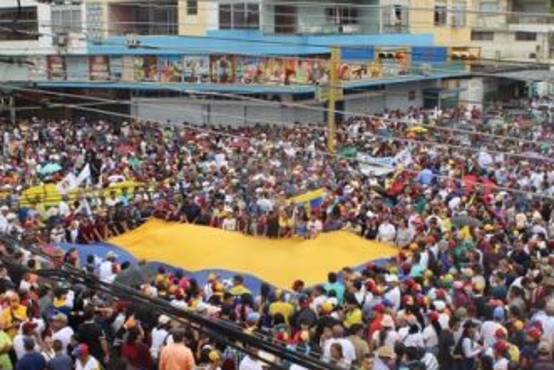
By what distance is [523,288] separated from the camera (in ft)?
43.5

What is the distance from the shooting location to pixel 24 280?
45.3ft

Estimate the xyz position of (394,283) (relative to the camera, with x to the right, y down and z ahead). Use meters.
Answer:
(1.51, 1.27, 13.24)

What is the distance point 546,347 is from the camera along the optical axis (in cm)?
1076

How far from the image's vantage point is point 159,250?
48.6 ft

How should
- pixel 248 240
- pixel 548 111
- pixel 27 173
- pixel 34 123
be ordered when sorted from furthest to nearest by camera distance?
pixel 548 111 → pixel 34 123 → pixel 27 173 → pixel 248 240

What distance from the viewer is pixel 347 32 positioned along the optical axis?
39873 mm

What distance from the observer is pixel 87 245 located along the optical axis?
53.4 feet

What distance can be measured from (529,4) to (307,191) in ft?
150

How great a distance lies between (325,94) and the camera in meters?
34.1

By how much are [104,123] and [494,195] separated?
62.8 ft

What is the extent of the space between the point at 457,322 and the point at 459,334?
18 cm

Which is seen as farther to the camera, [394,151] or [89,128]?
[89,128]

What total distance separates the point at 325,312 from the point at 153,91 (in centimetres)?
2790

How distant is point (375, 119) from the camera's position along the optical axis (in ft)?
105

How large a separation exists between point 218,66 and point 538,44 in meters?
29.3

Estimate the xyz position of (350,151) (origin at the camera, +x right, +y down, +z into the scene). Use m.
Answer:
(1.83, -0.82, 25.72)

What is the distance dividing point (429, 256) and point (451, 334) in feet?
11.0

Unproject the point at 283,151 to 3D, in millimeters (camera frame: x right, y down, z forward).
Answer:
(169, -863, 26867)

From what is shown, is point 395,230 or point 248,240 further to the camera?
point 395,230

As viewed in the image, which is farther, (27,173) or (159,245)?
(27,173)

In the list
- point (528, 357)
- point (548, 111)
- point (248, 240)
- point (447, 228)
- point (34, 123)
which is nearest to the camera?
point (528, 357)

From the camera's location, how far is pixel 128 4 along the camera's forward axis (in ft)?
137
